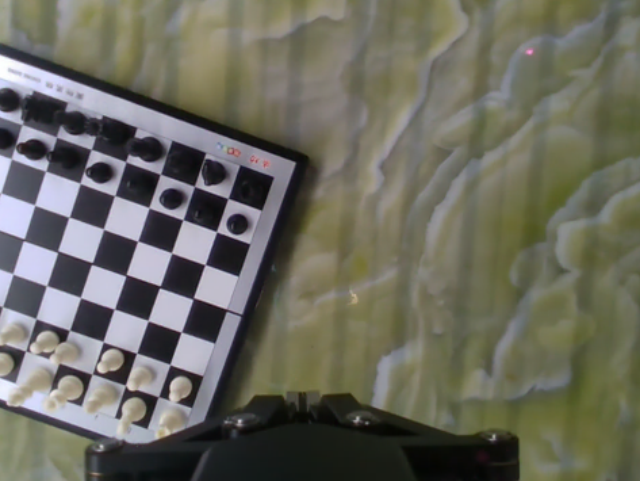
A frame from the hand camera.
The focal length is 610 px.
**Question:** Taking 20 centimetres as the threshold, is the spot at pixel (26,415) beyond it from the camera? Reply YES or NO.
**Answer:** YES

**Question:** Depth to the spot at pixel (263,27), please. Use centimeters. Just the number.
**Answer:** 38.5

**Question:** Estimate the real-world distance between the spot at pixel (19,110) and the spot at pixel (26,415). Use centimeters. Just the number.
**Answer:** 19.2

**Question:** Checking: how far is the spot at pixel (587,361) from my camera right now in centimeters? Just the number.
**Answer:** 40.8

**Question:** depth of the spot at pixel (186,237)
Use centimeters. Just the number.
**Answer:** 38.3

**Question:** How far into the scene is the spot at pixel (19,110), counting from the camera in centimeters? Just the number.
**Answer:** 37.4

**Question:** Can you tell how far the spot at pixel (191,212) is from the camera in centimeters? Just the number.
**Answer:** 38.1

